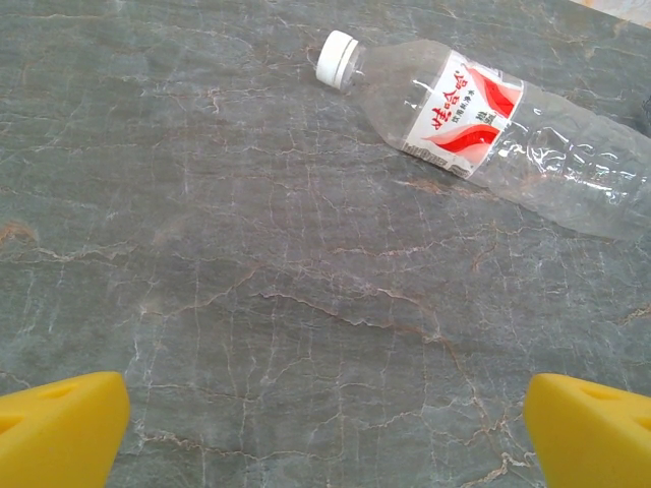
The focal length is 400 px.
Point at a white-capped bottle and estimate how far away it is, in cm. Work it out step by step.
Location: (575, 167)
Endpoints: (467, 179), (514, 77)
Apparent span = √((514 - 467)² + (179 - 77)²) = 112 px
Real span ≈ 6.4 cm
Depth = focal length × real span / apparent span = 400 × 6.4 / 112 = 22.9 cm
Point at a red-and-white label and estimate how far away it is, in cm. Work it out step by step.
Location: (471, 106)
Endpoints: (427, 99), (499, 134)
Apparent span = √((499 - 427)² + (134 - 99)²) = 80 px
Real span ≈ 4.6 cm
Depth = focal length × real span / apparent span = 400 × 4.6 / 80 = 23.0 cm
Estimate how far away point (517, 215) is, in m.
0.269
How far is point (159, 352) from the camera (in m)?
0.190
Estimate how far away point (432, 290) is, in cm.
23.1
